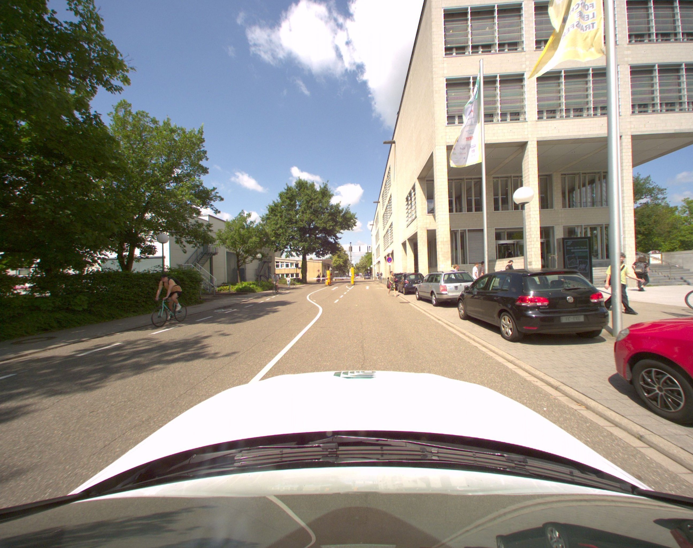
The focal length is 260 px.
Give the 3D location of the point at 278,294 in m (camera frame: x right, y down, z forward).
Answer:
(-6.43, 1.90, 22.74)

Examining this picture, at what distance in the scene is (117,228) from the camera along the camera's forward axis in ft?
29.5

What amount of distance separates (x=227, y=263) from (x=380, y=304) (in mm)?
27709

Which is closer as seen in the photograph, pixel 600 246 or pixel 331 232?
pixel 600 246

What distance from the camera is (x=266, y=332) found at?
6.94 metres

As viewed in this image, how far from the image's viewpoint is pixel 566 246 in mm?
10516

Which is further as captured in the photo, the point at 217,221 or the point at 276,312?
the point at 217,221

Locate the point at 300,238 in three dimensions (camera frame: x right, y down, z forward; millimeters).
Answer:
(-9084, -6115, 46718)

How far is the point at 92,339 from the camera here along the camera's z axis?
24.0 ft

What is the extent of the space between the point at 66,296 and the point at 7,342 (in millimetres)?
2232

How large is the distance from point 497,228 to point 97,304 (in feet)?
81.2

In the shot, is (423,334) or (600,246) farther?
(600,246)

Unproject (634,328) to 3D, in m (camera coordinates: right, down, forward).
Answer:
(3.15, 0.61, 2.89)

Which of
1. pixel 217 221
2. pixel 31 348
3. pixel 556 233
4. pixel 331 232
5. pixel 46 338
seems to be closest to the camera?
pixel 31 348

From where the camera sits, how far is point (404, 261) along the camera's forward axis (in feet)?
100

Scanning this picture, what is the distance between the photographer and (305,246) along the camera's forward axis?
42377 millimetres

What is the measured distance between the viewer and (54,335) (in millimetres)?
7534

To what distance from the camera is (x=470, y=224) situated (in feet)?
69.0

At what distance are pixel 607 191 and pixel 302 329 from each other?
24.9 feet

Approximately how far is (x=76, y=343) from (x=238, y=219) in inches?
816

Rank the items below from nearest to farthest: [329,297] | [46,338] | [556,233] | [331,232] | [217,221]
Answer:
[46,338], [329,297], [556,233], [217,221], [331,232]

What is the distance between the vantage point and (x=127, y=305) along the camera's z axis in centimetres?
1100

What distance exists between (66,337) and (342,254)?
71.9 metres
